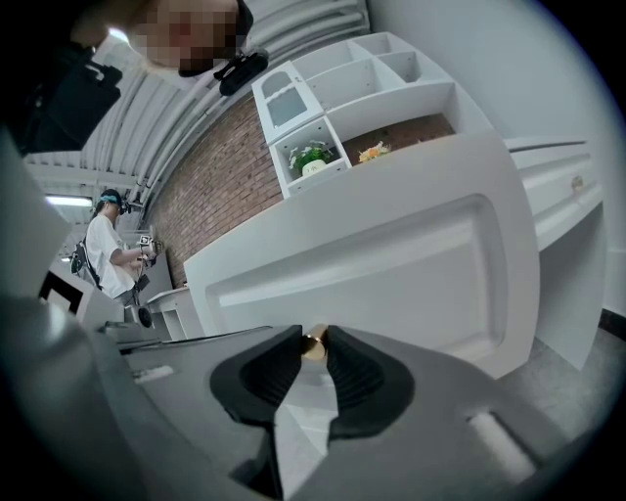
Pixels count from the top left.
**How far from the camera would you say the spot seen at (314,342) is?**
Maybe 9.4 cm.

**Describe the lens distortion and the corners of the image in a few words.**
Strong fisheye distortion, dark corners

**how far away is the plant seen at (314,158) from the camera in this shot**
Approximately 58.5 cm.

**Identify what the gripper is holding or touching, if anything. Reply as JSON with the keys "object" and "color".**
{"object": "small round knob", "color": "gold"}

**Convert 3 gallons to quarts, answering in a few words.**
12 quarts

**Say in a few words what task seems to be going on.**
Gripping a knob on white furniture

